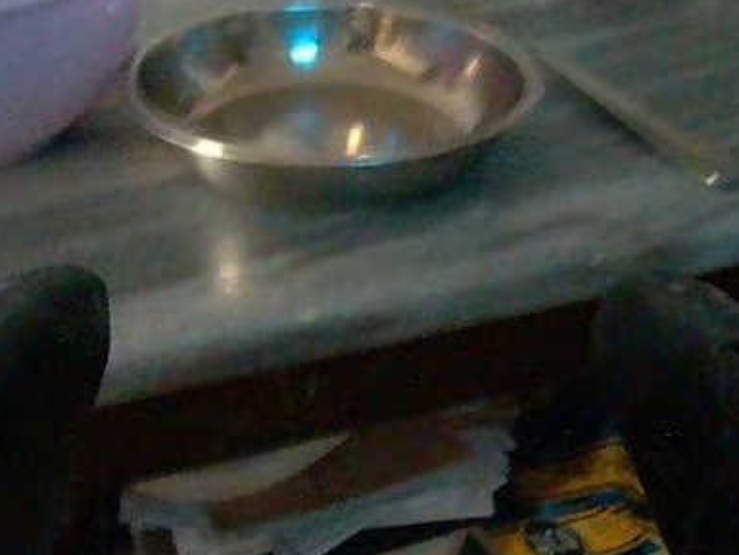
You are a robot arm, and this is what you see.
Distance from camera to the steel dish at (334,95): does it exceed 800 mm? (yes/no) No
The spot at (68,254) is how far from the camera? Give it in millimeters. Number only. 231
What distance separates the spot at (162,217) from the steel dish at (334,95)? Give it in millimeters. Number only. 97
